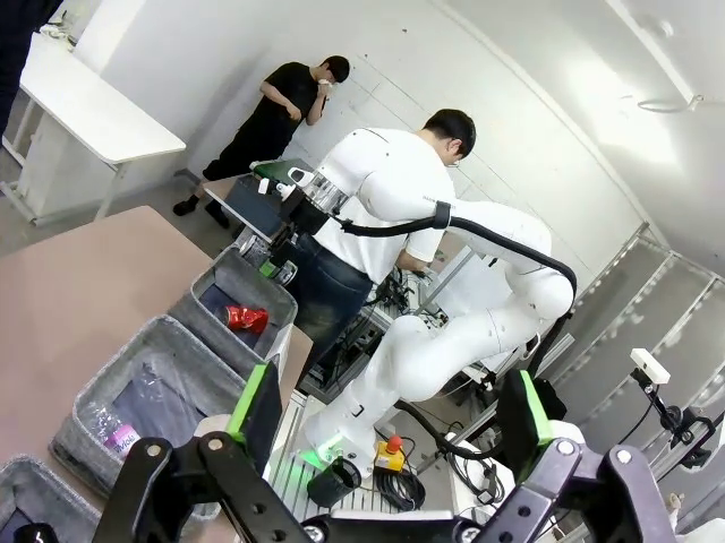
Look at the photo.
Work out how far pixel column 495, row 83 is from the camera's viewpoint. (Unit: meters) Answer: 3.18 meters
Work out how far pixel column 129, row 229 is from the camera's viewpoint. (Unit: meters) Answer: 0.88 meters
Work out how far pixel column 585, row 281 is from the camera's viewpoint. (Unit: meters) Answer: 3.81 meters
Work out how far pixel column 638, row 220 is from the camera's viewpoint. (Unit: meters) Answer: 3.55 meters
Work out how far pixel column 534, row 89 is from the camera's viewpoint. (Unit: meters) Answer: 3.17 meters
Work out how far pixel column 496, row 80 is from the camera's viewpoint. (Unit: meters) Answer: 3.17 meters
